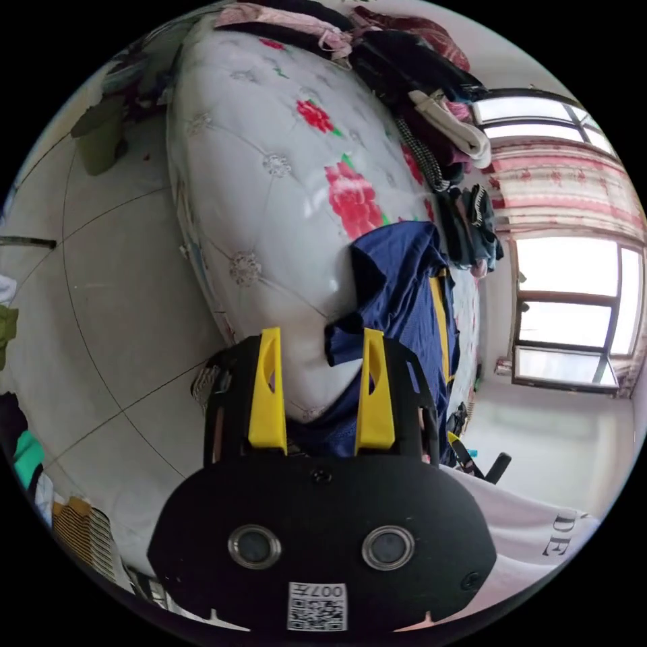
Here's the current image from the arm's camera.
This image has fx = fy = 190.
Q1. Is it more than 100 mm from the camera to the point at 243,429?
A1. no

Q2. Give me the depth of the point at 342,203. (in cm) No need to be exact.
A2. 20 cm

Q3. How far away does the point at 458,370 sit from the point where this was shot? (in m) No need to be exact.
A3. 0.74 m

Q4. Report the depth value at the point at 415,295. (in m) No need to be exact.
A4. 0.31 m

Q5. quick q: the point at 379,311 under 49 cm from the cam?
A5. yes

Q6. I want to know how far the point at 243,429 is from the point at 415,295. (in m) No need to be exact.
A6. 0.32 m

